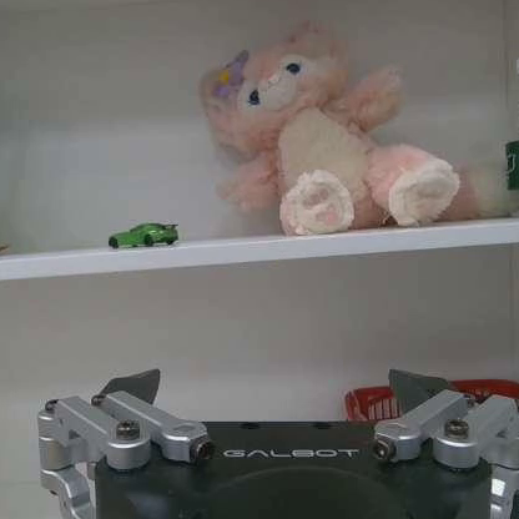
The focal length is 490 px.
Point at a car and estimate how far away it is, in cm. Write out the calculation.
Position in the image: (145, 236)
Opposite edges: (109, 237), (178, 232)
Apparent span = sqrt((178 - 109)^2 + (237 - 232)^2) = 69 px
Actual span ≈ 7.8 cm
Depth = focal length * actual span / apparent span = 490 * 7.8 / 69 = 55.4 cm
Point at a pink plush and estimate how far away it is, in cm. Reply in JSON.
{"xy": [317, 136], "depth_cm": 56.4}
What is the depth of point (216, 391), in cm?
71.1
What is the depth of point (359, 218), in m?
0.55
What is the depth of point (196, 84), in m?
0.67
